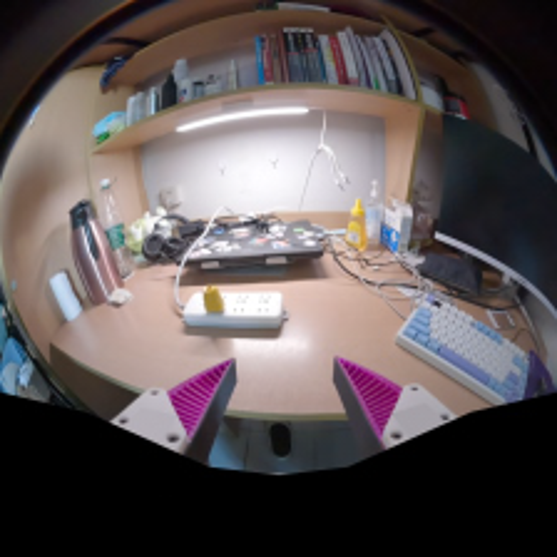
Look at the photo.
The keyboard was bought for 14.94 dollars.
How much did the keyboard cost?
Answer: The keyboard cost 14.94 dollars.
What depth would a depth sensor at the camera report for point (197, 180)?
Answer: 826 millimetres.
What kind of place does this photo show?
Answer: It shows a cluttered wooden desk with a shelf above it.
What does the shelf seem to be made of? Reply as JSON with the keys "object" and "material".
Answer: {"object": "shelf", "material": "wood"}
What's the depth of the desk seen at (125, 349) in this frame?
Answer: 313 millimetres.
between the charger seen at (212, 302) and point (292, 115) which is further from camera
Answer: Point (292, 115).
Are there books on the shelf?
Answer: Yes, there is a row of books standing on the shelf.
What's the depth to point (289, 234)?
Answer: 573 millimetres.
